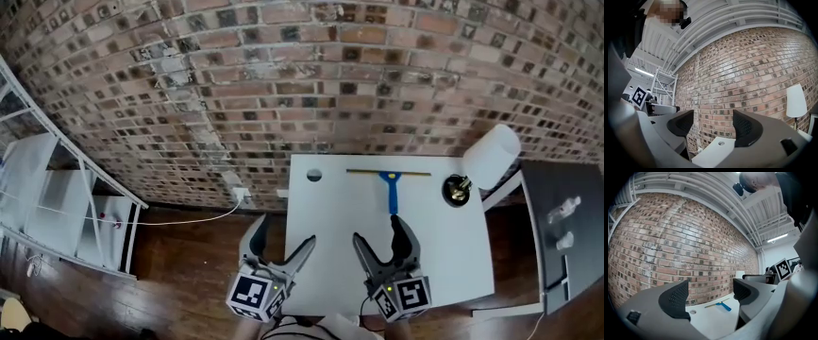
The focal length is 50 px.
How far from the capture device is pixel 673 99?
3.453ft

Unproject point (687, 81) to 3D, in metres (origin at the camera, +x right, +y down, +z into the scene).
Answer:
(-0.535, -0.050, 0.950)

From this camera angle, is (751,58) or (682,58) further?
(682,58)

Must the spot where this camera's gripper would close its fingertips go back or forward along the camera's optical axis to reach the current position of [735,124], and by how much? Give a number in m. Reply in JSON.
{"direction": "back", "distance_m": 0.035}

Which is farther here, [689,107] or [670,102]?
[670,102]

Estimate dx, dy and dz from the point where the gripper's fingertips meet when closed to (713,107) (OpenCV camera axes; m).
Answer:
(0.005, 0.207, 0.422)

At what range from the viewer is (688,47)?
4.269ft

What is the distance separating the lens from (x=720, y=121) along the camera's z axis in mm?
443

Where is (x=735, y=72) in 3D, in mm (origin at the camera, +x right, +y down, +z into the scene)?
(243, -131, 512)

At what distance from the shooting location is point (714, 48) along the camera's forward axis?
819mm

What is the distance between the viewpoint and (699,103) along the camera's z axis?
0.64 metres

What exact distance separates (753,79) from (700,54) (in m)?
1.12

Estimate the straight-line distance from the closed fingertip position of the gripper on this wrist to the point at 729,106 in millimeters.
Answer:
412

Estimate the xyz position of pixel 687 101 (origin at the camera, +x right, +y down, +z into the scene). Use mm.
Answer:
(-457, 308, 786)

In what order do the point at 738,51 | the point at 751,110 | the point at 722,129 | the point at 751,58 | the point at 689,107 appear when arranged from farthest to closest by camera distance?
the point at 689,107 → the point at 738,51 → the point at 751,58 → the point at 722,129 → the point at 751,110

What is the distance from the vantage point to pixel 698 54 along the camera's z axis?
3.502ft

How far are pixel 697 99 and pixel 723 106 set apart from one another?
39.3 centimetres

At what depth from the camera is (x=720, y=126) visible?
428 mm

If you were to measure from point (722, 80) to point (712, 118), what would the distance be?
45.7cm

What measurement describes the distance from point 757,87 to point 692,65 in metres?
1.21

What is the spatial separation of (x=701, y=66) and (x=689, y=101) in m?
0.63

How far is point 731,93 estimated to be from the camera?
47.4 centimetres

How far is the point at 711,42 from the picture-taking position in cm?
95.6

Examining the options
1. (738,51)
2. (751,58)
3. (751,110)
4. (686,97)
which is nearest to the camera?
(751,110)

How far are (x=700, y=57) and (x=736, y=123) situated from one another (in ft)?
3.70

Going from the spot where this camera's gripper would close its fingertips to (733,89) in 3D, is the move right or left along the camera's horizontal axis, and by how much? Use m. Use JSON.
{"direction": "right", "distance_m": 0.202}
